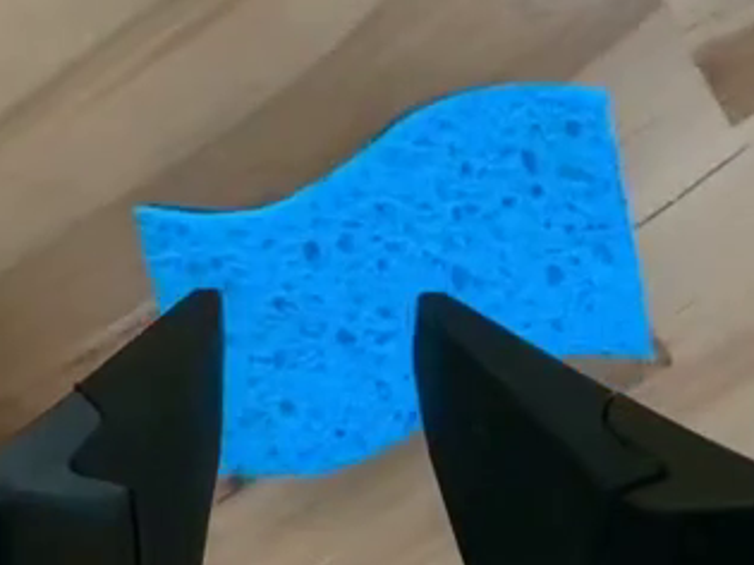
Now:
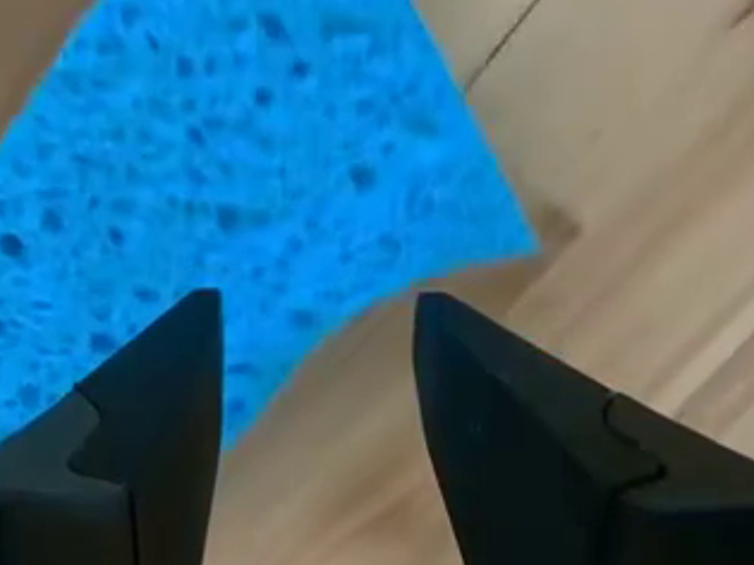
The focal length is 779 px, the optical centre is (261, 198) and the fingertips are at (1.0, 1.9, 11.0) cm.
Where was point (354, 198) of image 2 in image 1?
[544, 287]
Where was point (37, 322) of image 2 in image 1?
[307, 309]
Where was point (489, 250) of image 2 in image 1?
[619, 349]
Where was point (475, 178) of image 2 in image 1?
[625, 297]
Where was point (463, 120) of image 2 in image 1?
[630, 256]
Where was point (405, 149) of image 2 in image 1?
[586, 264]
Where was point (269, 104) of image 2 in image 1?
[510, 207]
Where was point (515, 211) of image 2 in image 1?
[643, 329]
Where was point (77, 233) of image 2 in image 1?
[357, 255]
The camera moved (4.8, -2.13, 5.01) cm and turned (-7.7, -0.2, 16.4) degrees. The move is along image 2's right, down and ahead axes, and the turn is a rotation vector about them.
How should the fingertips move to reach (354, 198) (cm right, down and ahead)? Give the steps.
In image 1: (544, 287)
Lens distortion: small
Corrected for the turn = (544, 287) rotated by (7.7, 0.2, -16.4) degrees = (546, 99)
Disparity in x = 546 - 354 = 192 px
Pixels from centre = 546 - 261 = 285 px
Depth = (focal length * move right - pixels from centre * move ahead) / disparity = (779 * 4.8 - 285 * 5.01) / 192 = (3739.2 - 1427.85) / 192 = 2311.35 / 192 = 12.0 cm
Right of the camera = (x - centre x) * depth / focal length = (354 - 261) * 12.0 / 779 = 1.4 cm
Down from the camera = (y - centre y) * depth / focal length = (198 - 198) * 12.0 / 779 = 0.0 cm
Offset = (right, down, depth) - fingertips = (1.4, 0.0, 12.0) - (1.0, 1.9, 11.0) = (0.4, -1.9, 1.0) cm
Between the fingers? no
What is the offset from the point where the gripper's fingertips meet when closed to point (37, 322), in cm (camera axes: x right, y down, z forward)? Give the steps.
In image 1: (307, 309)
Lens distortion: small
Corrected for the turn = (307, 309) rotated by (7.7, 0.2, -16.4) degrees = (324, 187)
Disparity in x = 324 - 37 = 287 px
Pixels from centre = 324 - 261 = 63 px
Depth = (focal length * move right - pixels from centre * move ahead) / disparity = (779 * 4.8 - 63 * 5.01) / 287 = (3739.2 - 315.63) / 287 = 3423.57 / 287 = 11.9 cm
Right of the camera = (x - centre x) * depth / focal length = (37 - 261) * 11.9 / 779 = -3.4 cm
Down from the camera = (y - centre y) * depth / focal length = (322 - 198) * 11.9 / 779 = 1.9 cm
Offset = (right, down, depth) - fingertips = (-3.4, 1.9, 11.9) - (1.0, 1.9, 11.0) = (-4.4, 0.0, 0.9) cm
Between the fingers? maybe
